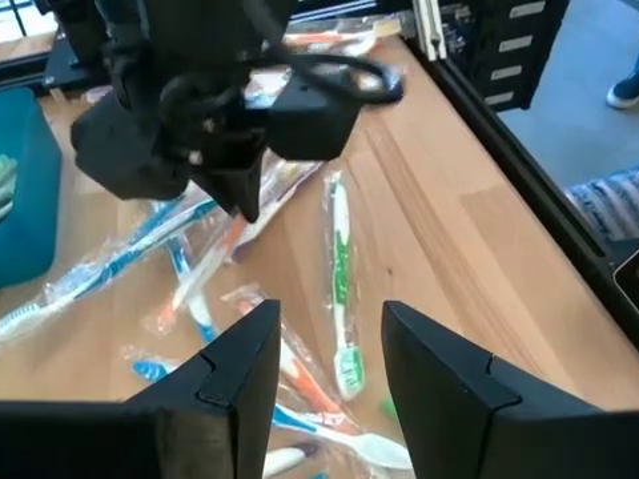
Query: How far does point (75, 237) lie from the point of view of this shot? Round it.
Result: About 36 cm.
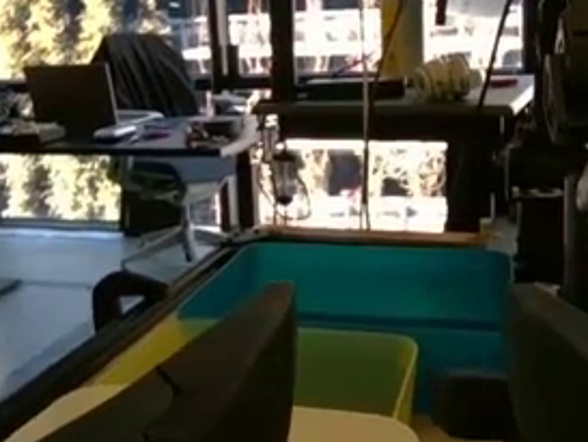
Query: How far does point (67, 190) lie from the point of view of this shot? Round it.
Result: About 395 cm.
